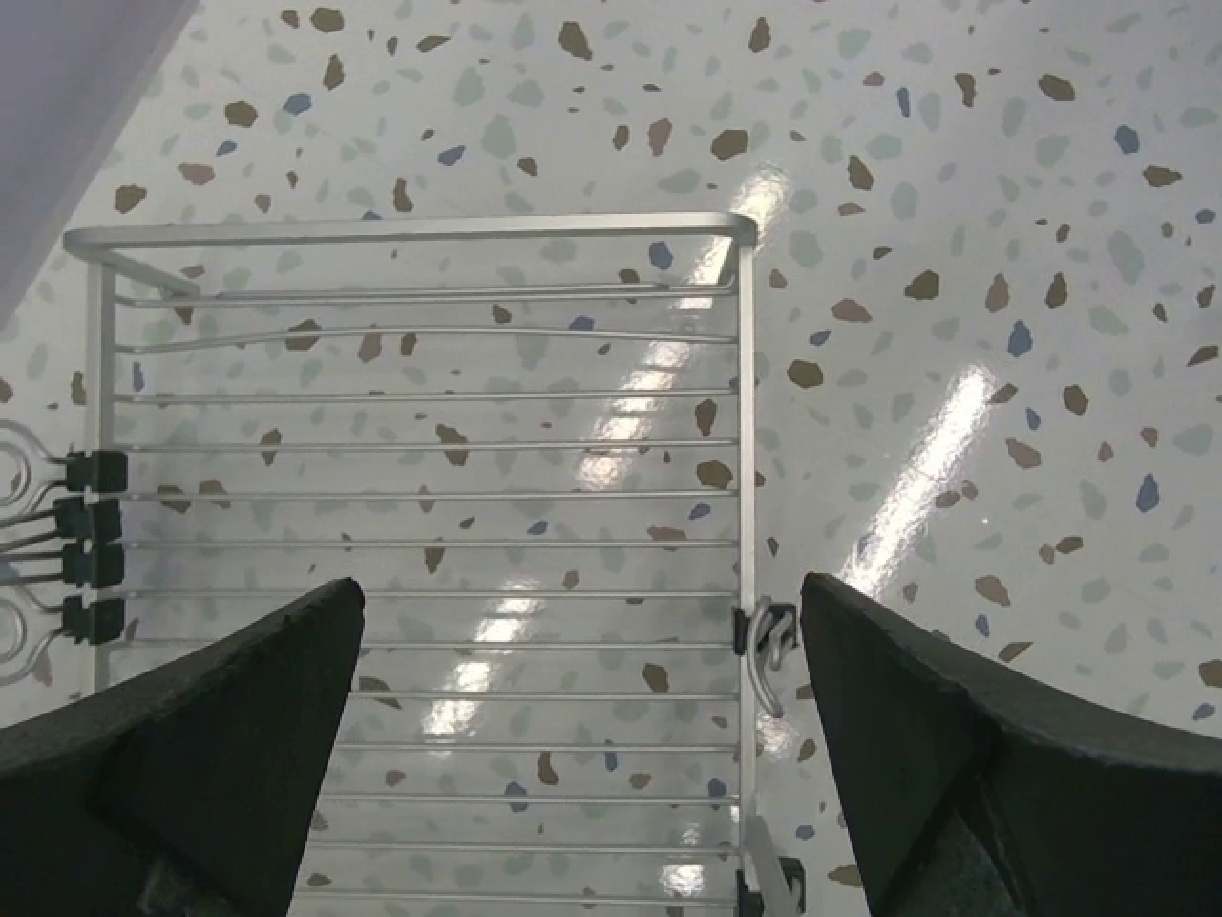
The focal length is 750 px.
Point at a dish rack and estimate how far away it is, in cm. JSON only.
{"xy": [545, 535], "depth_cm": 39.3}
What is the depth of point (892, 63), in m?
0.40
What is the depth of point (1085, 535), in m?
0.38
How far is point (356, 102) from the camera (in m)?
0.41
